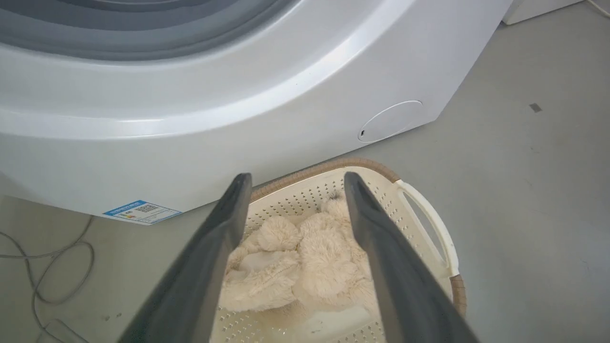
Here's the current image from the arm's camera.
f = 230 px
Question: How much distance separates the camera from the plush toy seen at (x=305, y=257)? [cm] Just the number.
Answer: 29.9

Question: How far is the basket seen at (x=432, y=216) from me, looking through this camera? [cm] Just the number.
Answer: 25.0

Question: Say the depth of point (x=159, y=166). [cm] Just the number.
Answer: 29.7

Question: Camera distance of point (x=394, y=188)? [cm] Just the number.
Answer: 29.5

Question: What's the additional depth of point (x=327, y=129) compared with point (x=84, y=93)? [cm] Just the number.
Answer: 14.0

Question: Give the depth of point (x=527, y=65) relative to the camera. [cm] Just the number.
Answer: 49.0

